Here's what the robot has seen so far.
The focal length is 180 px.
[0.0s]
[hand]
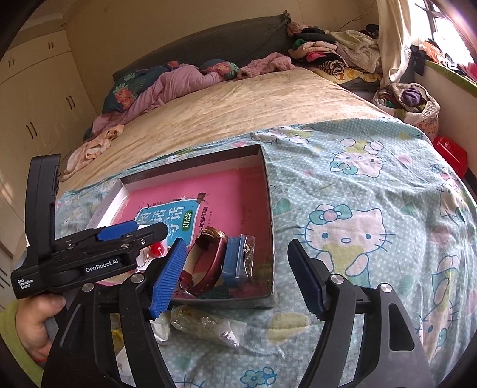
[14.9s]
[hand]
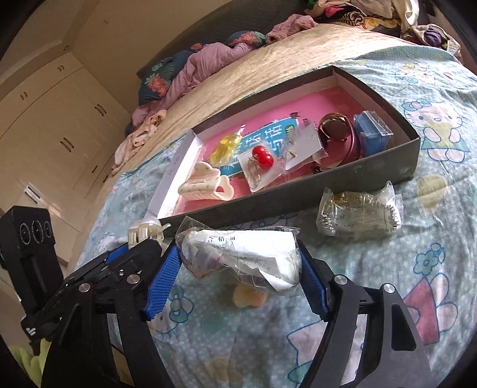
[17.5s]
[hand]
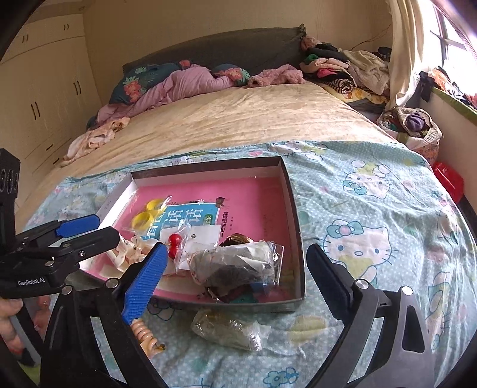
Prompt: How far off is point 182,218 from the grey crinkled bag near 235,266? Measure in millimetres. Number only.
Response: 144

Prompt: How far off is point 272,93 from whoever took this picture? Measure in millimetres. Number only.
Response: 890

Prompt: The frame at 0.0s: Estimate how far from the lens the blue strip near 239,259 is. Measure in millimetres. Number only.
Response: 146

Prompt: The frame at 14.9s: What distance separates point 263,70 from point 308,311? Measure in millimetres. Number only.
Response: 641

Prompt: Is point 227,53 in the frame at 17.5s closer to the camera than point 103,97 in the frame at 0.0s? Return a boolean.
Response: True

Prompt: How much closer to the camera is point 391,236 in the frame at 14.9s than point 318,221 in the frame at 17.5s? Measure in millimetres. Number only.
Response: 121

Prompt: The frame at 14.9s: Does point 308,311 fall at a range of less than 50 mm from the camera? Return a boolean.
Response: False

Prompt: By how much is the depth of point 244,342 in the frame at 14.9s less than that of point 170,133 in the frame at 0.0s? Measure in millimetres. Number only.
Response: 459

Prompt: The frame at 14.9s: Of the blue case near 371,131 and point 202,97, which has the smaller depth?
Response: blue case near 371,131

